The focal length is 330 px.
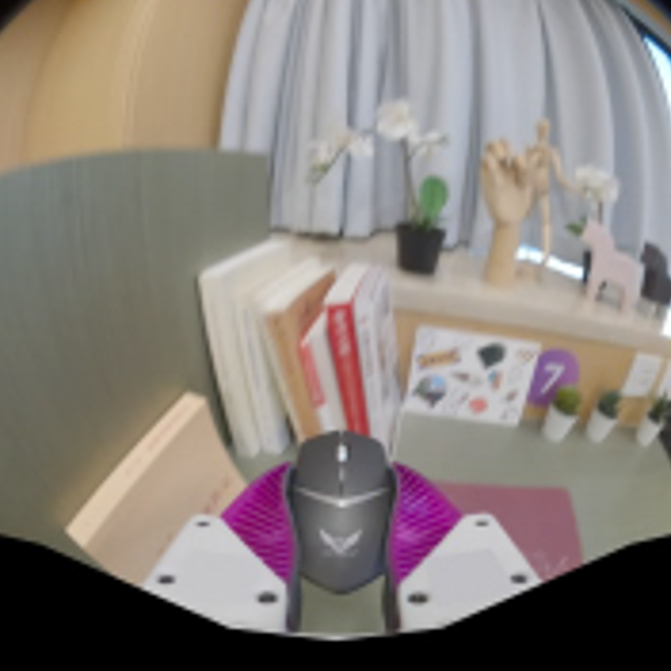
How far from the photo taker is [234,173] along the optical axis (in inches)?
14.39

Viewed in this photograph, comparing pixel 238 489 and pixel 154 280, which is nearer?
pixel 154 280

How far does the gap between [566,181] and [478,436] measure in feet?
1.632

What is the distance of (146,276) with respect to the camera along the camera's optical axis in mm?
262

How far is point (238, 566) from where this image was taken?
73 mm

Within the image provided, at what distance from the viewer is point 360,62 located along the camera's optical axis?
0.590 metres

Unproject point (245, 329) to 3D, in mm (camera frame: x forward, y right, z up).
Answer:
(375, -103, 7)

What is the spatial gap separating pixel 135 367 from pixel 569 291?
709 millimetres

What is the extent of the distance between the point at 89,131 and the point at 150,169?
1.751 ft

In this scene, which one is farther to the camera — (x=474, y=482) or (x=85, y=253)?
(x=474, y=482)

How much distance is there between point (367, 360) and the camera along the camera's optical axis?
1.157ft

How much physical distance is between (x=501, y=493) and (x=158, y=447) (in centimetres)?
43.0

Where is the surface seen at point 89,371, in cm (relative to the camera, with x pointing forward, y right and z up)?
(20.6, -19.2, -2.8)

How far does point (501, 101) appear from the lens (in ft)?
1.921

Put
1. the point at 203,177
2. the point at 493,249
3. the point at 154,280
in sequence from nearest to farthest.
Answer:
1. the point at 154,280
2. the point at 203,177
3. the point at 493,249

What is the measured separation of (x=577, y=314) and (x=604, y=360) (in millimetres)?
117

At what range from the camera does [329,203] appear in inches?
26.29

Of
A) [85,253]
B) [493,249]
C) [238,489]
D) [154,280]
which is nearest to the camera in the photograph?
[85,253]

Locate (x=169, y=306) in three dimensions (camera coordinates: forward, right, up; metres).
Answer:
(0.301, -0.164, 0.029)

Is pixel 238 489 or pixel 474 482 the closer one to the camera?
pixel 238 489

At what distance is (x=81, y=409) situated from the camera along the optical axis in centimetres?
19.9

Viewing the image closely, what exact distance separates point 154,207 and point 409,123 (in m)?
0.348

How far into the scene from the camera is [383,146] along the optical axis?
2.464 ft
